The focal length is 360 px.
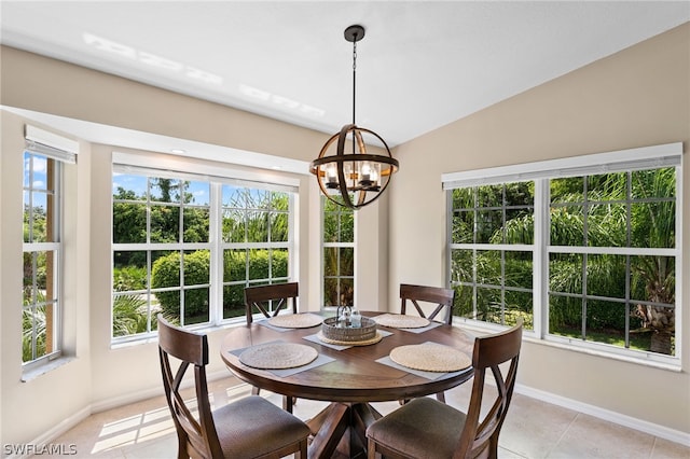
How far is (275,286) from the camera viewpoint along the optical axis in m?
2.97

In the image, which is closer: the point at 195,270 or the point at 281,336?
the point at 281,336

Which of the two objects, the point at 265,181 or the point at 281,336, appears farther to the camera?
the point at 265,181

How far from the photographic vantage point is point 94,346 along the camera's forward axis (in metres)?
2.84

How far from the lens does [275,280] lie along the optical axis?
13.6 ft

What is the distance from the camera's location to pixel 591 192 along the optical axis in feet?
9.88

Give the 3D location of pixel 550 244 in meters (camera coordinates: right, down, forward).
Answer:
(1.85, 0.13, 3.22)

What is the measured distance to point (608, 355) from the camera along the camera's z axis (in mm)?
2797

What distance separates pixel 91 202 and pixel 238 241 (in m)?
1.39

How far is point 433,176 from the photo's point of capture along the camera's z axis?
3877 millimetres

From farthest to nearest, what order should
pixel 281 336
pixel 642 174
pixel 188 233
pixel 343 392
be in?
1. pixel 188 233
2. pixel 642 174
3. pixel 281 336
4. pixel 343 392

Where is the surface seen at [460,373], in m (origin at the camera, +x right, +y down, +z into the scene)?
(0.52, 0.65, 1.62)

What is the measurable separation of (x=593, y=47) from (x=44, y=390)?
178 inches

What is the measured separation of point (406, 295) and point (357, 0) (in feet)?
7.15

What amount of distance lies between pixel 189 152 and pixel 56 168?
94 cm

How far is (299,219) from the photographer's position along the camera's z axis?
13.9 ft

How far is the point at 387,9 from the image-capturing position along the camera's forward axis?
203 centimetres

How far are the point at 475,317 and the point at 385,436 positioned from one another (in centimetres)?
233

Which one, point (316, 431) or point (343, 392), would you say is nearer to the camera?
point (343, 392)

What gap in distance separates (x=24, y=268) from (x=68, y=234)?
38 centimetres

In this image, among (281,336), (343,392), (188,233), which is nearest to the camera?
(343,392)

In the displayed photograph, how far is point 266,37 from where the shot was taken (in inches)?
85.6

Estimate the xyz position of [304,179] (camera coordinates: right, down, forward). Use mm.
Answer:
(-482, -597, 4262)
